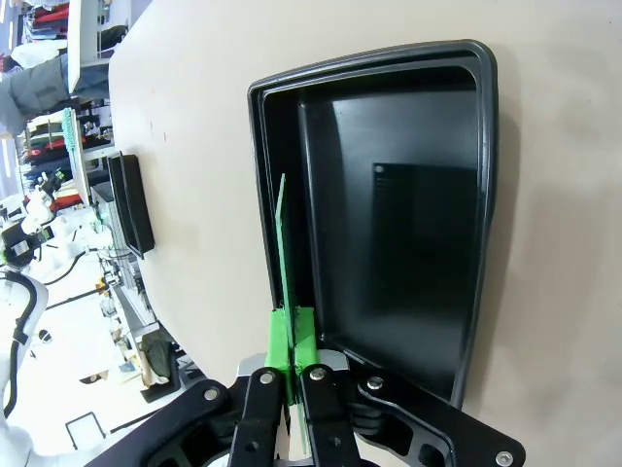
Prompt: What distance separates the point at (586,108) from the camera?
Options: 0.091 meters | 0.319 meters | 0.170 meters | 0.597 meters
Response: 0.091 meters

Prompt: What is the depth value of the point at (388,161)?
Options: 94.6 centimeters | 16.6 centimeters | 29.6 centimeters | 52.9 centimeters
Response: 16.6 centimeters

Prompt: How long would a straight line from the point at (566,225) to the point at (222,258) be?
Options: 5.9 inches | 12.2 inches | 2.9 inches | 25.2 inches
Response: 12.2 inches

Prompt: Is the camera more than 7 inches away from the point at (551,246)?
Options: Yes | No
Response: No

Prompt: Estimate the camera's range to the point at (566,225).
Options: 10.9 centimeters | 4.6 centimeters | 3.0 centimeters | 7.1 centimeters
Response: 10.9 centimeters

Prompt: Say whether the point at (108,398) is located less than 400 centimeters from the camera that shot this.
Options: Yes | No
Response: Yes

